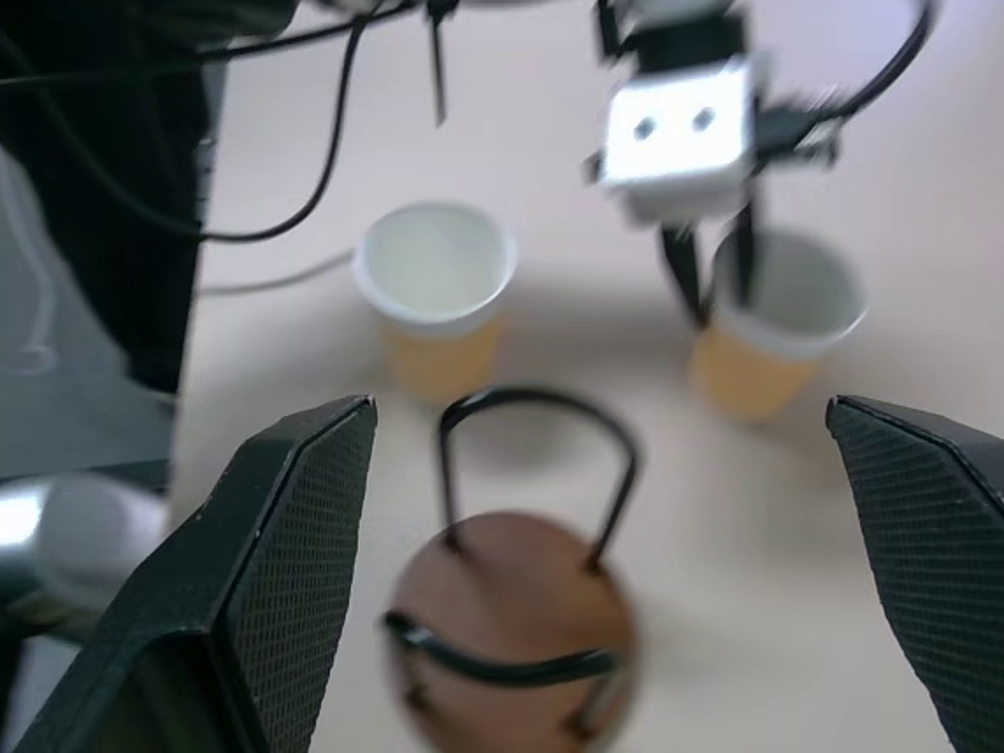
Q1. how wide would u say the paper cup at (437, 262) is
Roughly is fine. Spell it out.
A1. Sixty-six millimetres.

Q2. Roughly how long would you say the paper cup at (437, 262) is? Roughly is fine. Spell it out.
A2. Ninety-eight millimetres.

Q3. Report the depth value at the paper cup at (437, 262). Roughly is fine. Spell it out.
A3. Three hundred forty-nine millimetres.

